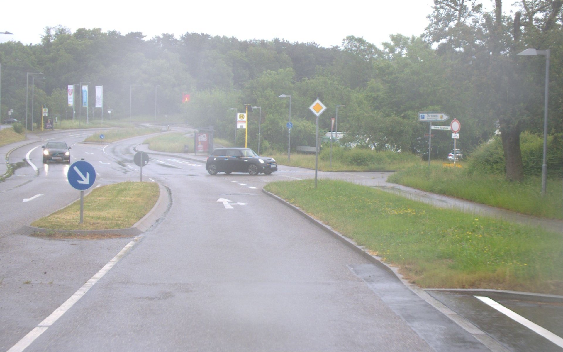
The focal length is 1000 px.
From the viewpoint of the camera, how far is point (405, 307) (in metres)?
10.5

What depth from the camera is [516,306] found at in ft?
34.4

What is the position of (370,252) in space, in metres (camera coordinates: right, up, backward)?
(1.37, -1.21, -15.22)

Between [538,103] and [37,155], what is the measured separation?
16.7 metres

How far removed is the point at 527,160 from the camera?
30.7 meters

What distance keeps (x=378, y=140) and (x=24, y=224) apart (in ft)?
131

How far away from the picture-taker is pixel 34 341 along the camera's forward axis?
857cm

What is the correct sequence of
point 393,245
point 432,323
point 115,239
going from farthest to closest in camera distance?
1. point 115,239
2. point 393,245
3. point 432,323

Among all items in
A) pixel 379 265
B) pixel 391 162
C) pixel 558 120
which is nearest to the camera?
pixel 379 265

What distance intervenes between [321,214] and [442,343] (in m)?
15.5

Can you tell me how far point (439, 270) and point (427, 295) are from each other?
84 centimetres

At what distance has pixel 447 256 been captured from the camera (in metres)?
13.2

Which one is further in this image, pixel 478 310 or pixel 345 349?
pixel 478 310

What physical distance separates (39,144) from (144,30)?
2.99 m

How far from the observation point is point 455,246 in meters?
14.4

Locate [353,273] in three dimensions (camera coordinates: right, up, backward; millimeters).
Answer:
(982, -1342, -13428)

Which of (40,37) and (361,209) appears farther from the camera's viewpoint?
(361,209)

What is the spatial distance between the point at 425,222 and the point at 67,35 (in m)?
7.76

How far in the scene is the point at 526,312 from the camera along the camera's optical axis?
410 inches

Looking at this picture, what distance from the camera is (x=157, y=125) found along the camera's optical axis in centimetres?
1976

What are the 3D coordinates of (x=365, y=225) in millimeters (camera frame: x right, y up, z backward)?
(1628, -1005, -19068)

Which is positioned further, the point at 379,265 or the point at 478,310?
the point at 379,265

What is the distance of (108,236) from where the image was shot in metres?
19.1
